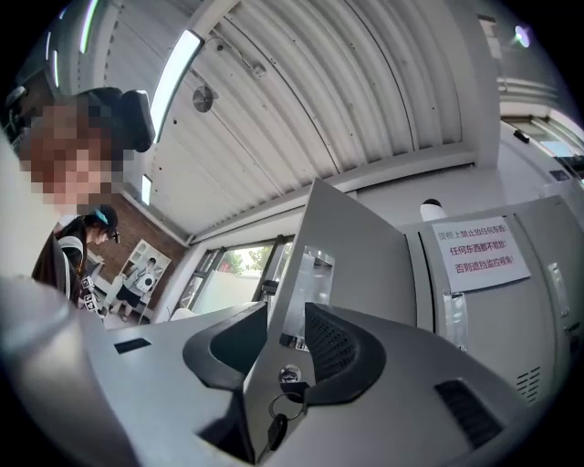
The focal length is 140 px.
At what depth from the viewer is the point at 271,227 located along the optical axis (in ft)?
5.783

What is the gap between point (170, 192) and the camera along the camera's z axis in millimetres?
2275

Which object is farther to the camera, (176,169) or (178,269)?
(178,269)

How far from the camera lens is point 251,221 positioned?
1966 millimetres

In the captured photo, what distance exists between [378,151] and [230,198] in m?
1.958

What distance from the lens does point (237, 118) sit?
3.356ft

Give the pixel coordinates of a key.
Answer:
[276, 424]

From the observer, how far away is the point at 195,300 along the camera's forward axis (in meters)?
2.162

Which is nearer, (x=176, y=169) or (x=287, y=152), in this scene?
(x=287, y=152)

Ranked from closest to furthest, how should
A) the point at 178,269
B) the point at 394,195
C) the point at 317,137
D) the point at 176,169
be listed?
the point at 394,195, the point at 317,137, the point at 176,169, the point at 178,269

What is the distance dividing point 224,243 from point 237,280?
42.23 inches

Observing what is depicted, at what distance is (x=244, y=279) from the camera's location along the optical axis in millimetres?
1848

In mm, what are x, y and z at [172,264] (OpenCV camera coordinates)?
(-3422, 879, 3251)

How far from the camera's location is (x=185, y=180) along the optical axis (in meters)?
1.879

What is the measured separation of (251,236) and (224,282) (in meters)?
0.906

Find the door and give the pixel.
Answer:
(356, 246)

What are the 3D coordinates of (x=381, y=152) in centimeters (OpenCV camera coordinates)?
(80.4, -71.6, 96.6)

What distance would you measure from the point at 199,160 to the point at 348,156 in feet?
5.907

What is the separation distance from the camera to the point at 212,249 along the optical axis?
3.299m
